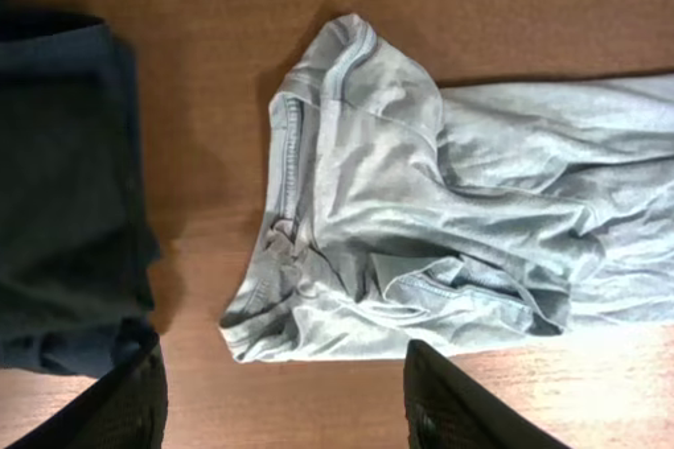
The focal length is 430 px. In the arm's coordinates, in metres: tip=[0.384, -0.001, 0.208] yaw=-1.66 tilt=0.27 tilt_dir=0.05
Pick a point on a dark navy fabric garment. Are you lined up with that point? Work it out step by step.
Dark navy fabric garment: at (12, 246)
Going straight down, the gripper lands at: (298, 203)
Error right in the picture ≈ -0.162 m
Error up in the picture ≈ -0.017 m
Picture right, in the arm's axes = (cos(yaw), sin(yaw)) = (cos(-1.66), sin(-1.66)) = (-0.089, -0.996)
Picture up, in the arm's axes = (-sin(yaw), cos(yaw)) = (0.996, -0.089)
Move = error right × picture right + error up × picture up = -0.162 × (-0.089, -0.996) + (-0.017) × (0.996, -0.089) = (-0.003, 0.163) m
New position = tip + move = (0.384, -0.001) + (-0.003, 0.163) = (0.381, 0.162) m
Length of the move = √((-0.003)² + 0.163²) = 0.163 m
Lined up (within 0.02 m)? 0.163 ≥ 0.02, so no
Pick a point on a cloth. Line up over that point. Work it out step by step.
Cloth: at (488, 213)
Going straight down, the gripper lands at: (298, 203)
Error right in the picture ≈ 0.133 m
Error up in the picture ≈ -0.003 m
Picture right, in the arm's axes = (cos(yaw), sin(yaw)) = (cos(-1.66), sin(-1.66)) = (-0.089, -0.996)
Picture up, in the arm's axes = (-sin(yaw), cos(yaw)) = (0.996, -0.089)
Move = error right × picture right + error up × picture up = 0.133 × (-0.089, -0.996) + (-0.003) × (0.996, -0.089) = (-0.015, -0.132) m
New position = tip + move = (0.384, -0.001) + (-0.015, -0.132) = (0.369, -0.133) m
Length of the move = √((-0.015)² + (-0.132)²) = 0.133 m
Lined up to begin with (within 0.02 m)? 0.133 ≥ 0.02, so no
